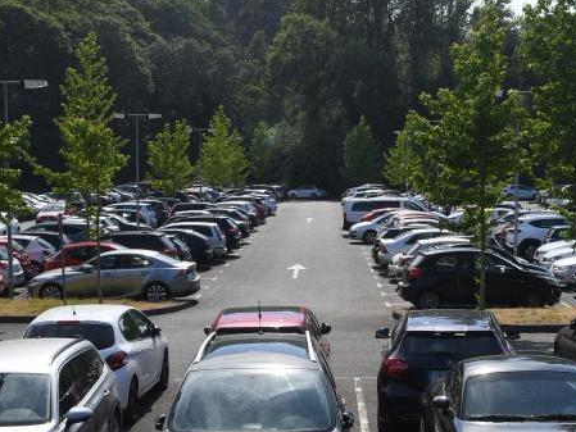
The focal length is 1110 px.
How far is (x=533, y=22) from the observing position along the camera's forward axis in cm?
2480

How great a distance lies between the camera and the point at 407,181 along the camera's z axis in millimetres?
71738

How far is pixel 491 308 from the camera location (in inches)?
1066

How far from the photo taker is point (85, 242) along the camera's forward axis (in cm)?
3418

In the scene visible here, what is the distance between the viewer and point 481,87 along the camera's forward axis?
2539 cm

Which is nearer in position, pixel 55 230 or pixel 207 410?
pixel 207 410

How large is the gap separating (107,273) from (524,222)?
17.3 m

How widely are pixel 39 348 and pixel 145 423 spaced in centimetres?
369

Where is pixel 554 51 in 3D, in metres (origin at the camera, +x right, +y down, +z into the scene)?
(5.70, -3.48, 24.04)

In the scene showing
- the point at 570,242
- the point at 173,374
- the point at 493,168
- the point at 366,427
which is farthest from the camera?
the point at 570,242

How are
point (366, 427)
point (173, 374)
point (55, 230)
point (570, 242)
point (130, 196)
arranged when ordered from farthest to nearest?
point (130, 196) → point (55, 230) → point (570, 242) → point (173, 374) → point (366, 427)

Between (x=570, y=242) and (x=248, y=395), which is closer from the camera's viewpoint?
(x=248, y=395)

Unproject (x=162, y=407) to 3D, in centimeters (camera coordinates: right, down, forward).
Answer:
(-186, 283, 1617)

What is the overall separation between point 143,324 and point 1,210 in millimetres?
12942

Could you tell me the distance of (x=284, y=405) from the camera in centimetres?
1001

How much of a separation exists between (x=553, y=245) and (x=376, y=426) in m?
21.7

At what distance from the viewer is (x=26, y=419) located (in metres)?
10.1

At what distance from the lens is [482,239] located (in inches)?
1038

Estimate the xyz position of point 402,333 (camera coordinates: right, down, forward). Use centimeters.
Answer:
(147, 152, 1416)

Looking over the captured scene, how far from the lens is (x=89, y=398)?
1148 cm

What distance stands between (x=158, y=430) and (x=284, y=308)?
6019 millimetres

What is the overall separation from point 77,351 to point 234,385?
240 centimetres
